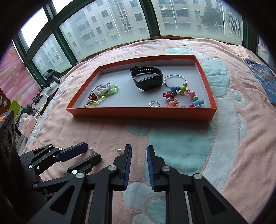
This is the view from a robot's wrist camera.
Q: Is the black wristband at column 147, row 78 nearer to the camera than the orange tray at column 141, row 113, or the other way round?
Options: the black wristband | the orange tray
A: the orange tray
Q: What's the range from the camera to the spot at column 216, row 93?
Options: 58.2 centimetres | 38.0 centimetres | 16.2 centimetres | 24.8 centimetres
A: 16.2 centimetres
Q: Depth estimate for the spot at column 165, row 105, please.
Options: 50.7 centimetres | 35.5 centimetres | 17.4 centimetres | 24.9 centimetres
A: 17.4 centimetres
Q: Is the spot at column 131, row 84 more in the foreground than the spot at column 206, row 110?
Options: Yes | No
A: No
Q: Checking: how far is the spot at column 61, row 82 from my camera right now?
Options: 104.8 centimetres | 24.1 centimetres | 50.2 centimetres
A: 50.2 centimetres
Q: Work out which of the spot at column 215, row 84 and the spot at column 114, row 51 is closer to the camera.
Options: the spot at column 215, row 84 | the spot at column 114, row 51
A: the spot at column 215, row 84
Q: Estimate how far the orange tray at column 141, row 113 lies from the black wristband at column 147, row 78 in the physical scene.
Options: 14.1 centimetres | 7.8 centimetres
A: 7.8 centimetres
